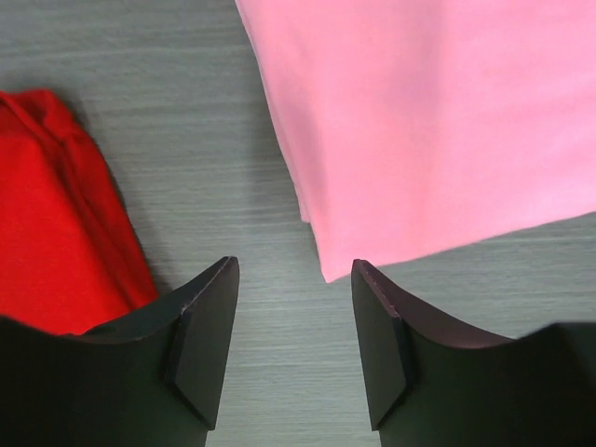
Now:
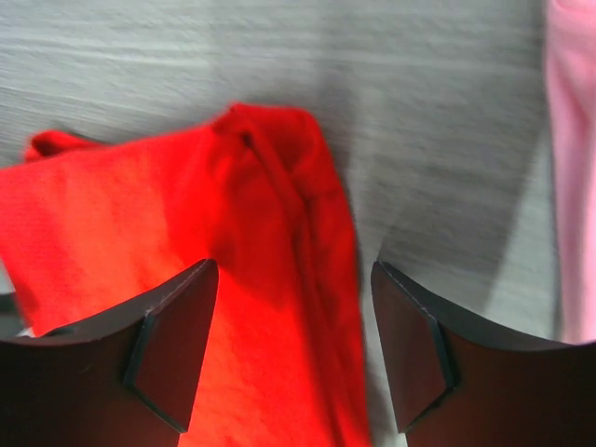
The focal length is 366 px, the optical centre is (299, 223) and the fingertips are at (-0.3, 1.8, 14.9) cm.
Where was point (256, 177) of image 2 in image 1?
[14, 129]
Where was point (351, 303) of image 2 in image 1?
[116, 210]
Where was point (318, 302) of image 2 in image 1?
[90, 211]
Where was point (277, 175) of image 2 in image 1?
[32, 127]
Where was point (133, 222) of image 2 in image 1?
out of view
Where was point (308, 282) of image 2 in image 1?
[80, 199]
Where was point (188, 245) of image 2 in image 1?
out of view
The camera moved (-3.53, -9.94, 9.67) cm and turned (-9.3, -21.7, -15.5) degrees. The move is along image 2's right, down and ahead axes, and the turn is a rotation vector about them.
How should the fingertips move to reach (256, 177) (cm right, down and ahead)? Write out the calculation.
Match in image 1: (14, 129)
Lens distortion: small
Corrected for the turn = (14, 129) rotated by (9.3, 21.7, 15.5) degrees = (217, 37)
Disparity in y = 37 − 177 = -140 px
Pixels from centre = 37 − 223 = -186 px
Depth = (focal length × move down − pixels from centre × move ahead) / disparity = (366 × (-9.94) − (-186) × 9.67) / (-140) = (-3638.04 − (-1798.62)) / (-140) = -1839.42 / (-140) = 13.1 cm
Right of the camera = (x − centre x) × depth / focal length = (256 − 299) × 13.1 / 366 = -1.5 cm
Down from the camera = (y − centre y) × depth / focal length = (177 − 223) × 13.1 / 366 = -1.6 cm
Offset = (right, down, depth) − fingertips = (-1.5, -1.6, 13.1) − (-0.3, 1.8, 14.9) = (-1.2, -3.4, -1.8) cm
Would the fingertips close on that exact spot? no
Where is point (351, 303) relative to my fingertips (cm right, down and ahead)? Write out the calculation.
Match in image 1: (116, 210)
Lens distortion: small
Corrected for the turn = (116, 210) rotated by (9.3, 21.7, 15.5) degrees = (281, 127)
Disparity in y = 127 − 303 = -176 px
Pixels from centre = 127 − 223 = -96 px
Depth = (focal length × move down − pixels from centre × move ahead) / disparity = (366 × (-9.94) − (-96) × 9.67) / (-176) = (-3638.04 − (-928.32)) / (-176) = -2709.72 / (-176) = 15.4 cm
Right of the camera = (x − centre x) × depth / focal length = (351 − 299) × 15.4 / 366 = 2.2 cm
Down from the camera = (y − centre y) × depth / focal length = (303 − 223) × 15.4 / 366 = 3.4 cm
Offset = (right, down, depth) − fingertips = (2.2, 3.4, 15.4) − (-0.3, 1.8, 14.9) = (2.5, 1.6, 0.5) cm
Would the fingertips close on that exact spot? maybe
